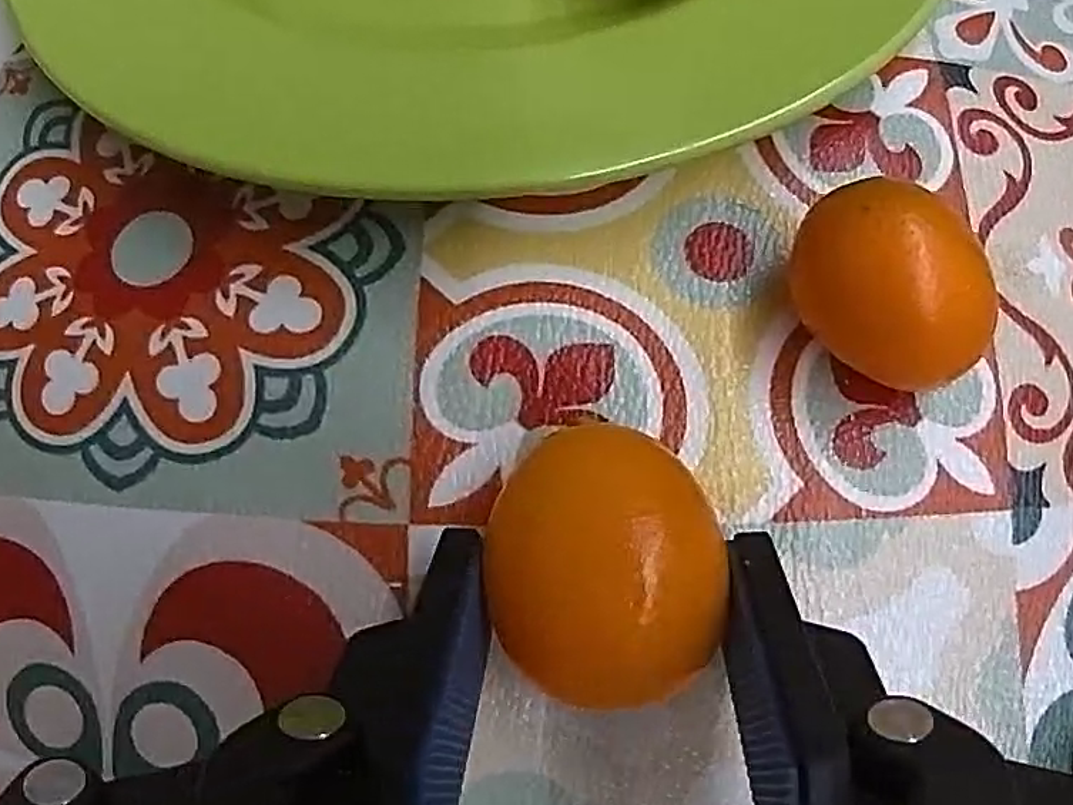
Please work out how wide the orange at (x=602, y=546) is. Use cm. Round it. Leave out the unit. 3
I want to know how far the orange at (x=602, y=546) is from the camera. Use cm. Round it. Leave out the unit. 11
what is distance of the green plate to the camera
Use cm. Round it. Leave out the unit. 15
